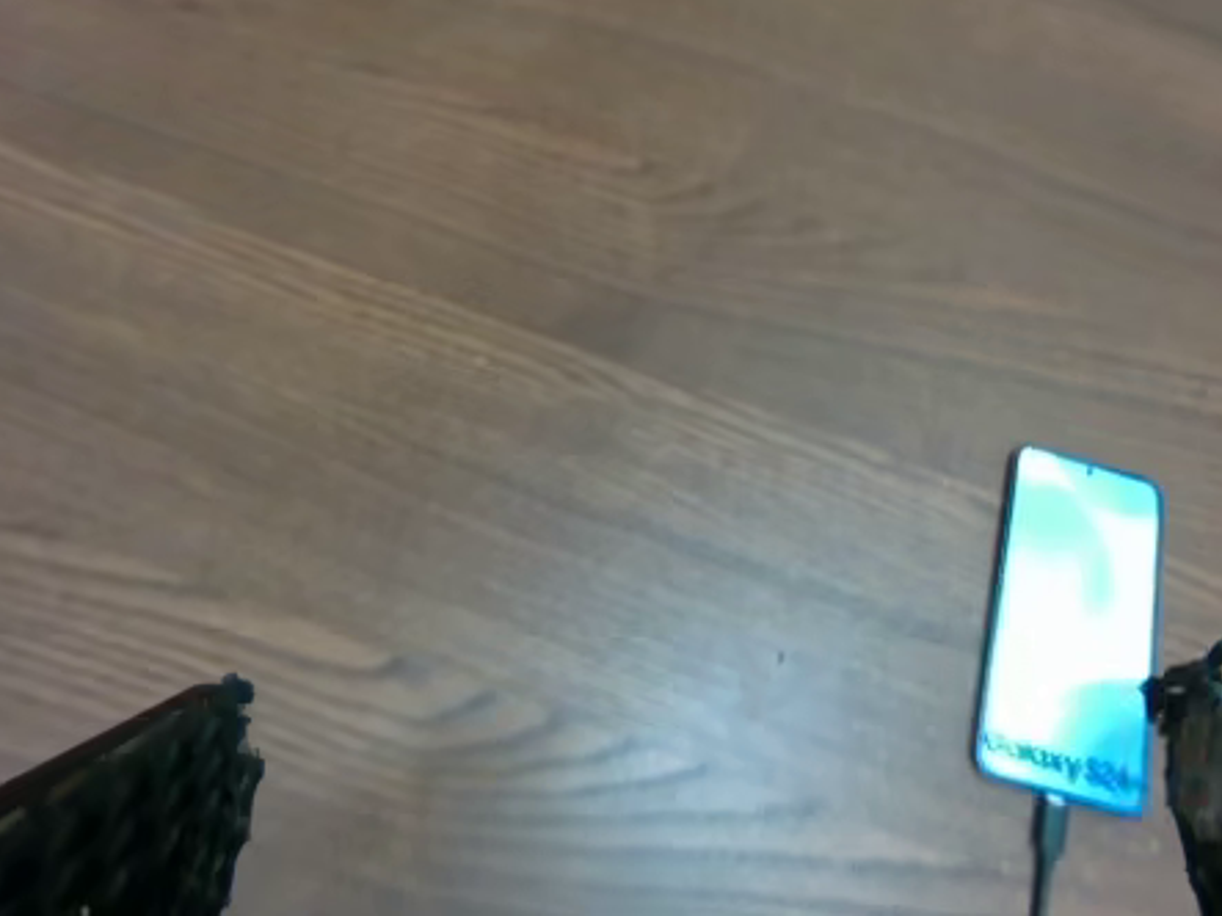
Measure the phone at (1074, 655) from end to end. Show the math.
Actual span ≈ 15.4 cm
Endpoints: (1058, 792), (1097, 466)
Apparent span = √((1097 - 1058)² + (792 - 466)²) = 328 px
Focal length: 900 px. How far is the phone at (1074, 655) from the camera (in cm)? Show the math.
Depth = focal length · actual span / apparent span = 900 · 15.4 / 328 = 42.3 cm
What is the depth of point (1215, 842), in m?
0.09
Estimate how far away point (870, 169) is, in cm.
50.3
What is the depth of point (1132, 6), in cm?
58.5
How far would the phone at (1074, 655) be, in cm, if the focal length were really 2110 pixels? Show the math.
Depth = focal length · actual span / apparent span = 2110 · 15.4 / 328 = 99.1 cm
